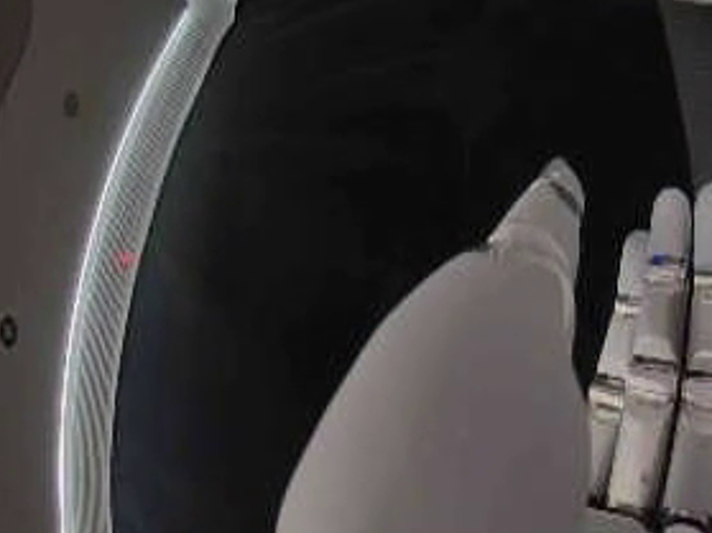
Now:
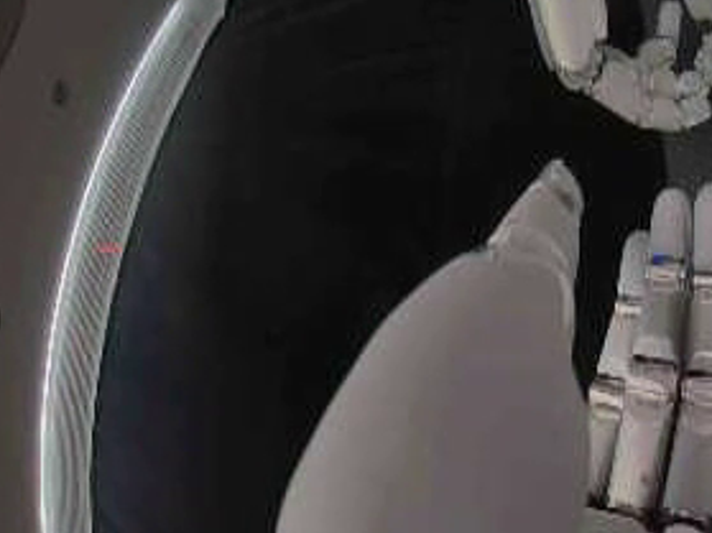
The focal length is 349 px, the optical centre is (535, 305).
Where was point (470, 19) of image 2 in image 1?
[481, 14]
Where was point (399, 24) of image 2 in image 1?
[410, 21]
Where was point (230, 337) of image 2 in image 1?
[249, 339]
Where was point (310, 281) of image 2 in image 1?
[328, 280]
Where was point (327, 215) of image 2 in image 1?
[344, 214]
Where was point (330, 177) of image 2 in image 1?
[346, 176]
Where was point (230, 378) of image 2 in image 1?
[250, 380]
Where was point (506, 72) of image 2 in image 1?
[520, 66]
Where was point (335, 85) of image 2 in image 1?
[347, 85]
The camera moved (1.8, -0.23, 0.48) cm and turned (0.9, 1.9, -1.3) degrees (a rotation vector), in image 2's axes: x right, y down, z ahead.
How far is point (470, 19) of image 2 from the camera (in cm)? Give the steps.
Match in image 1: (481, 14)
Lens distortion: too large to triangulate
Depth ≈ 86.3 cm
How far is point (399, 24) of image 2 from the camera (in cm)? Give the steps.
Match in image 1: (410, 21)
Lens distortion: too large to triangulate
Depth ≈ 88.9 cm
